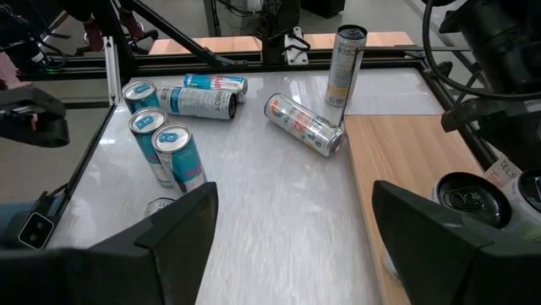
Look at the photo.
Along the camera's viewing axis, the surface at (430, 217) is 7 centimetres out.
The surface at (436, 188) and the surface at (37, 16) sit about 307 centimetres from each other.
The depth offset of the surface at (279, 177) relative to the surface at (436, 188) is 25 centimetres.
Of the surface at (406, 70) and the surface at (204, 98), the one with the larger depth is the surface at (406, 70).
